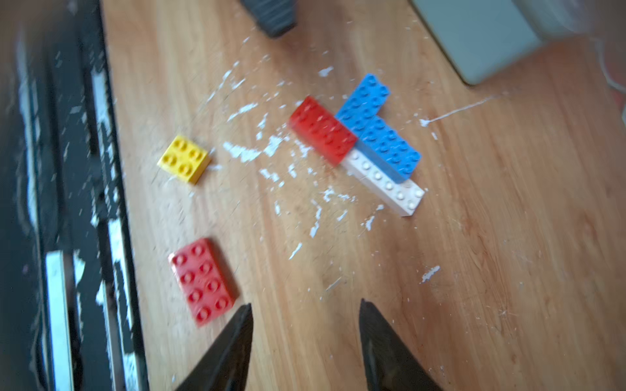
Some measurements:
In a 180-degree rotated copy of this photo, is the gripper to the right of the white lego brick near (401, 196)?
yes
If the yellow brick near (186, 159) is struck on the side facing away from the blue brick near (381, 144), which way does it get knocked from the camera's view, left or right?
right
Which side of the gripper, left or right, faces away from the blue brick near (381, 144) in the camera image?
left
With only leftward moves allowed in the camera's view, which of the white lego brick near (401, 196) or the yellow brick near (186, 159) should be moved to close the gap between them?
the white lego brick
